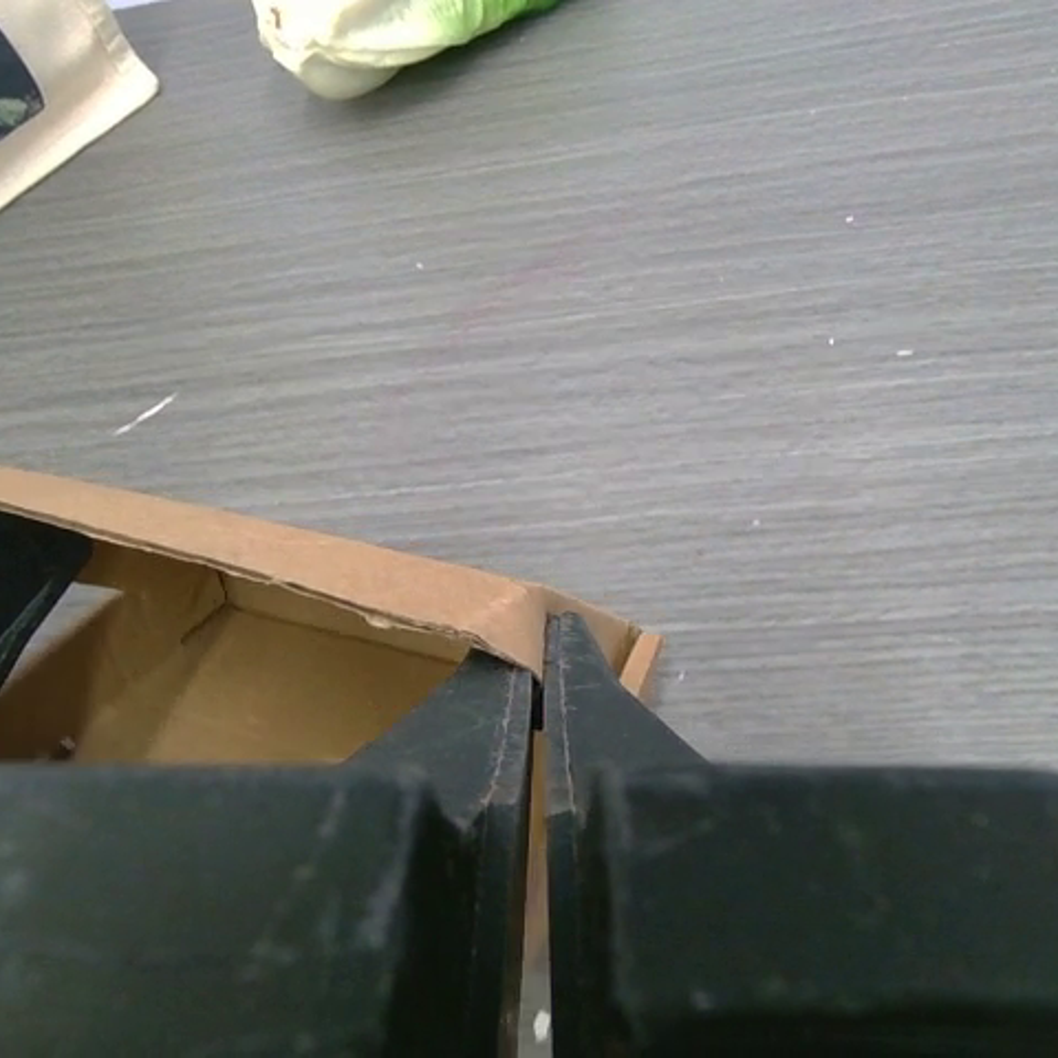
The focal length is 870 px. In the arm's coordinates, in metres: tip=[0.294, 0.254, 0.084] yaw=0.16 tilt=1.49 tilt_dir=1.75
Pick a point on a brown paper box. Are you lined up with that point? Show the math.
Brown paper box: at (254, 640)
Spot straight below the gripper: (538, 632)
Offset right in the picture ≈ -0.095 m
Offset up in the picture ≈ 0.040 m
Picture right, in the arm's axes = (cos(yaw), sin(yaw)) = (cos(0.16), sin(0.16)) = (0.987, 0.159)
Picture up, in the arm's axes = (-sin(yaw), cos(yaw)) = (-0.159, 0.987)
Move = offset right × picture right + offset up × picture up = -0.095 × (0.987, 0.159) + 0.040 × (-0.159, 0.987) = (-0.100, 0.024) m
Target = tip + move = (0.294, 0.254) + (-0.100, 0.024) = (0.194, 0.278) m
Distance to move = √((-0.100)² + 0.024²) = 0.103 m
Lined up (within 0.02 m)? 0.103 ≥ 0.02, so no
